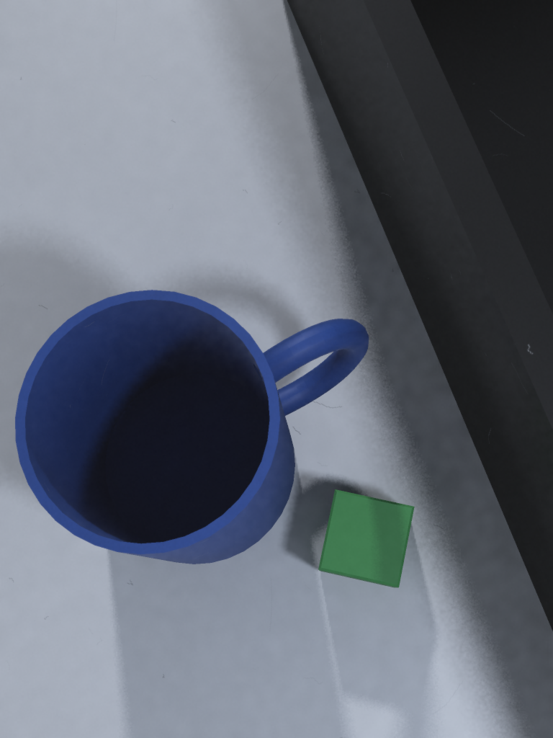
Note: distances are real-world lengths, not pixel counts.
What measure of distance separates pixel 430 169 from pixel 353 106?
93mm

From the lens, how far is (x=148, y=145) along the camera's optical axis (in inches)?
16.91

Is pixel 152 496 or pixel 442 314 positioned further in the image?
pixel 152 496

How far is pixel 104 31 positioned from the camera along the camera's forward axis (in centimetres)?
44.2

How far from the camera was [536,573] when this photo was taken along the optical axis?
36.7cm

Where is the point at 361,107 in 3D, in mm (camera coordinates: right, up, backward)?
(31, 95, -368)

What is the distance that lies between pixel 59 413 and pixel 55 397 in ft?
0.033

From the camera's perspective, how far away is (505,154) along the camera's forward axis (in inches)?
16.38

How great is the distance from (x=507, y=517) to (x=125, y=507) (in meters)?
0.147

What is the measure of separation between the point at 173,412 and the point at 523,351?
16.4 cm

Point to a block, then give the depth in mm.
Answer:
(366, 538), 360 mm

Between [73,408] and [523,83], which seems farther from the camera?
[523,83]

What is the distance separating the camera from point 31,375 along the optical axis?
298 mm

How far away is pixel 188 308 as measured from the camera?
0.993ft

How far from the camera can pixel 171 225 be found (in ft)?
1.382

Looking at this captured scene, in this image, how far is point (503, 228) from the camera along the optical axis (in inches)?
11.31

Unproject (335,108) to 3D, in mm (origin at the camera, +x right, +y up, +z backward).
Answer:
(25, 109, -422)

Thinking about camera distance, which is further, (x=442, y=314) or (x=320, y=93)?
(x=320, y=93)
